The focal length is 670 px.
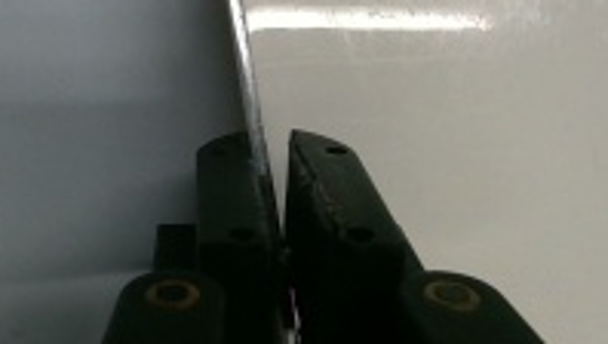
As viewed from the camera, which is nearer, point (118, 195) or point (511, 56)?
point (118, 195)

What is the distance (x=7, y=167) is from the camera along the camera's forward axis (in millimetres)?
107

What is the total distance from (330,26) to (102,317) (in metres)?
0.067

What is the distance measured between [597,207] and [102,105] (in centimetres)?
10.9

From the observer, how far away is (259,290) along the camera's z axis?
78 millimetres

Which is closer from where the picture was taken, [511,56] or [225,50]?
[225,50]

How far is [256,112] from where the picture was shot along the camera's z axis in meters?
0.095

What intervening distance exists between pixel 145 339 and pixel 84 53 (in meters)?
0.067

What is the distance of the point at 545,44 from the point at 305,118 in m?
0.063

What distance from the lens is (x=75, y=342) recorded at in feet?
0.363

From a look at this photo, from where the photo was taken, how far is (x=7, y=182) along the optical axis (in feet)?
0.351

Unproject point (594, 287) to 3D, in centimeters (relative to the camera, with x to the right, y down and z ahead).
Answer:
(6.0, 2.4, 15.1)

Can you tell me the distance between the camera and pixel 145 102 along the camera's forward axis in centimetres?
11.8

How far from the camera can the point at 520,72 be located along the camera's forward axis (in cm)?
14.7

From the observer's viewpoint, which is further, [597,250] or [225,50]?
[597,250]

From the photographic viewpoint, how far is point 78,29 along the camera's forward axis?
0.114 meters

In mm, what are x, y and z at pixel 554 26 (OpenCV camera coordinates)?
(54, -32, 153)

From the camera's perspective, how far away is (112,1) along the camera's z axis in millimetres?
117

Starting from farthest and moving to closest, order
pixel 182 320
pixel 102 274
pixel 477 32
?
pixel 477 32, pixel 102 274, pixel 182 320

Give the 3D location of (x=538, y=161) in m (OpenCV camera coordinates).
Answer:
(0.048, -0.002, 0.147)

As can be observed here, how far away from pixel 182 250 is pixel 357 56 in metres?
0.058

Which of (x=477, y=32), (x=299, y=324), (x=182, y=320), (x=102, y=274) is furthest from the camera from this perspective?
(x=477, y=32)

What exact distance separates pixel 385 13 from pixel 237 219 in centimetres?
6.7
